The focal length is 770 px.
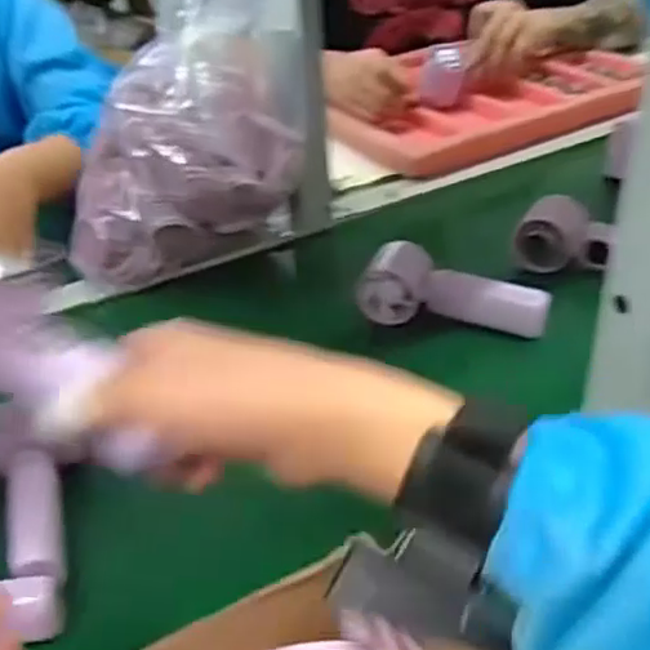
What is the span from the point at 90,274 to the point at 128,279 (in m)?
0.035

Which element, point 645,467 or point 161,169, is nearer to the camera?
point 645,467

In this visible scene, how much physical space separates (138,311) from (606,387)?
18.46 inches

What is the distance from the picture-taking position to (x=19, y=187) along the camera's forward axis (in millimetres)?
777

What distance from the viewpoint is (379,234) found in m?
1.158

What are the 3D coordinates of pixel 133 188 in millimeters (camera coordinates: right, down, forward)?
(-176, -124, 724)

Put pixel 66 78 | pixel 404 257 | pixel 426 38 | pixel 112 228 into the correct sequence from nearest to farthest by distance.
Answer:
1. pixel 404 257
2. pixel 112 228
3. pixel 66 78
4. pixel 426 38

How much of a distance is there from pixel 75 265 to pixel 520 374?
0.438 metres

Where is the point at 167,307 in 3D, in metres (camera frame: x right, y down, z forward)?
(-0.159, -0.017, 0.784)

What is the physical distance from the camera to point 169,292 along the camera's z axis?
2.579 feet

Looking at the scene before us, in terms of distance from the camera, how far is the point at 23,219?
2.553ft

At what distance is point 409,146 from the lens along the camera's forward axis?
93.5 centimetres

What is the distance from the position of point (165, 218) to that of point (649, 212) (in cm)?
44.0

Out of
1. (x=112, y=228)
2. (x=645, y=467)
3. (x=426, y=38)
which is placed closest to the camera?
(x=645, y=467)

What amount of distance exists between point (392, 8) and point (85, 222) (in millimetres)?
695

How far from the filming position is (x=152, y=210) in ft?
2.334

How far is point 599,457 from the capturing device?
235 millimetres

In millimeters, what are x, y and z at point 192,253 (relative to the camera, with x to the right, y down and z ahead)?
(-127, -68, 752)

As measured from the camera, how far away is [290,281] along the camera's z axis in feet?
2.891

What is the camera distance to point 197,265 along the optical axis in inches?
30.48

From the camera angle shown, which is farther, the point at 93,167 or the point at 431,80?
the point at 431,80

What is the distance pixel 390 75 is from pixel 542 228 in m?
0.350

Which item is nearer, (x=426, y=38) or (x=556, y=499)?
(x=556, y=499)
